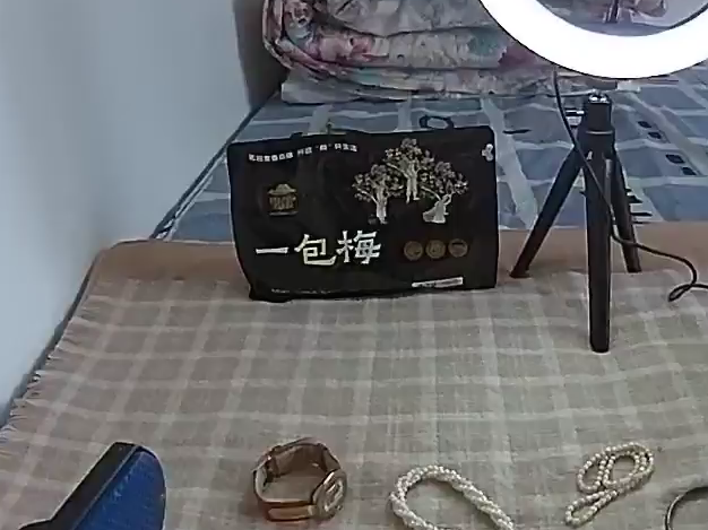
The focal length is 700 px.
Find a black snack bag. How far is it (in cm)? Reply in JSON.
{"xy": [339, 213], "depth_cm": 60.9}
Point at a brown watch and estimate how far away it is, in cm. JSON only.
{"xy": [288, 458], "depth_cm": 43.5}
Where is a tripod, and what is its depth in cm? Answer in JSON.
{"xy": [590, 162], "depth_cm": 56.2}
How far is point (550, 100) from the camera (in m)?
1.27
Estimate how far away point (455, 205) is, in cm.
61.5
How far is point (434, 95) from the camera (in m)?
1.27
